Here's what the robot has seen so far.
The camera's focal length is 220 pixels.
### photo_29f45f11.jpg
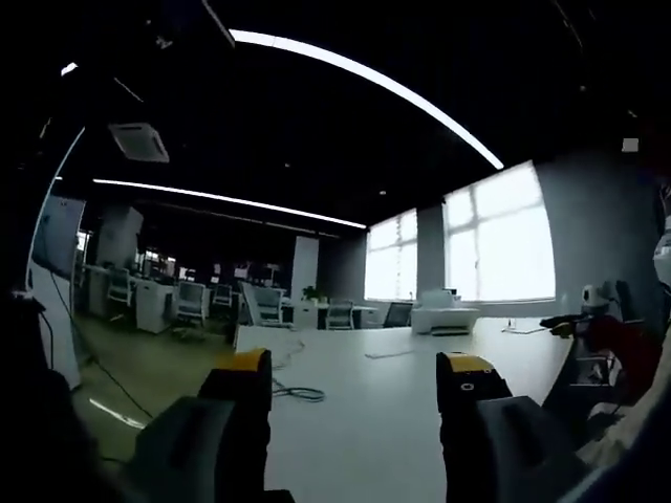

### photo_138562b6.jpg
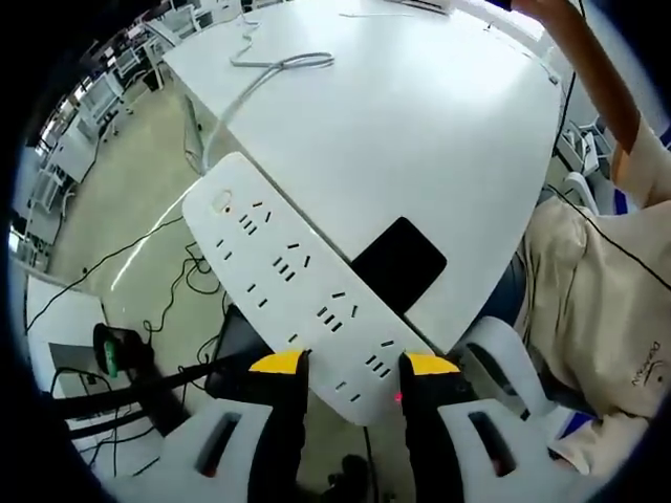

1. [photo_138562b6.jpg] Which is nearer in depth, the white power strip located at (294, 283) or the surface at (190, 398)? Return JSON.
{"result": "white power strip located at (294, 283)"}
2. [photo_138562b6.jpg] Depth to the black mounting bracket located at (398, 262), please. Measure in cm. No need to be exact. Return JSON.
{"result_cm": 15}
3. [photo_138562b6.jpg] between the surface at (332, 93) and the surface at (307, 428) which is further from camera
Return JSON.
{"result": "surface at (307, 428)"}
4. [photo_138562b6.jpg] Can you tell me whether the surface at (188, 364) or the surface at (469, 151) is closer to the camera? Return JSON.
{"result": "surface at (469, 151)"}
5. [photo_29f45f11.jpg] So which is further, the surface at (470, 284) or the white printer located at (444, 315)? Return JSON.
{"result": "surface at (470, 284)"}
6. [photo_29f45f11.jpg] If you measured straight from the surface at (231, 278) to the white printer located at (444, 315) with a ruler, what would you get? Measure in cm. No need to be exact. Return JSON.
{"result_cm": 489}
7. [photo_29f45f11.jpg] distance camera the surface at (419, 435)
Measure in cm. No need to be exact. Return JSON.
{"result_cm": 23}
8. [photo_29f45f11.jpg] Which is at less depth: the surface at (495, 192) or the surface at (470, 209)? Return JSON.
{"result": "surface at (495, 192)"}
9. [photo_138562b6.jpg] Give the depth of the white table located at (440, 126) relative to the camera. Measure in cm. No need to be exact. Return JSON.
{"result_cm": 19}
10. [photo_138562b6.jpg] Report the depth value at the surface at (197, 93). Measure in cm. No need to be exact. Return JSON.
{"result_cm": 20}
